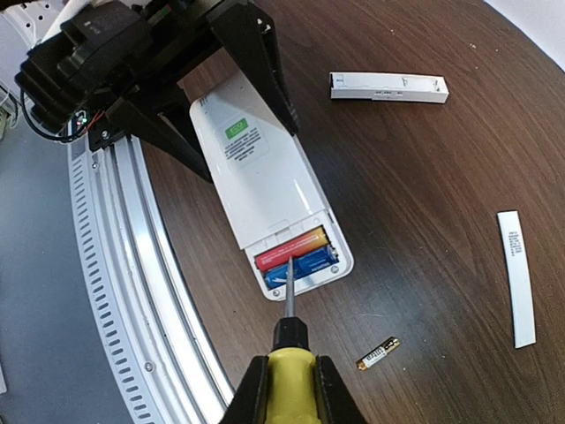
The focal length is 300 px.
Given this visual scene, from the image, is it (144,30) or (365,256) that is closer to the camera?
(144,30)

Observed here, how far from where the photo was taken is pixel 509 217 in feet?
0.895

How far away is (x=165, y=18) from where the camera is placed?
0.118 m

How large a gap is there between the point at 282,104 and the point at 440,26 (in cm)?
44.0

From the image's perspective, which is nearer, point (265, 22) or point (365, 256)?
point (265, 22)

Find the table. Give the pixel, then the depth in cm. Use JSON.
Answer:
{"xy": [424, 177], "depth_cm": 30.6}

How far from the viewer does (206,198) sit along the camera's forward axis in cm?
32.5

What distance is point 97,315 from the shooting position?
28.8 cm

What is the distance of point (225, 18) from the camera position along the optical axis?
0.372 feet

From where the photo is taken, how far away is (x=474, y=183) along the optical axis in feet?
0.973

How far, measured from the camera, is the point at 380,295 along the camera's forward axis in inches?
10.61

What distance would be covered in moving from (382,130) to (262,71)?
23.4 centimetres

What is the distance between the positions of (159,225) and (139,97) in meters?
0.199

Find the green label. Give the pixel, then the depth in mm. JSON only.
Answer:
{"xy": [237, 131], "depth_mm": 168}

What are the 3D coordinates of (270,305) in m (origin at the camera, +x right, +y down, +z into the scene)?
(-0.016, 0.091, 0.278)

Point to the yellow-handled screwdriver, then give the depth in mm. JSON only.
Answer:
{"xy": [291, 380], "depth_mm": 75}

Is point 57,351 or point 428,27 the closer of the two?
point 57,351

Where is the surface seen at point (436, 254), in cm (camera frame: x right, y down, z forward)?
(15.2, 4.5, 27.6)

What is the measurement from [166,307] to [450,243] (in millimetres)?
304

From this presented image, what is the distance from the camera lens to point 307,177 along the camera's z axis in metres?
0.154
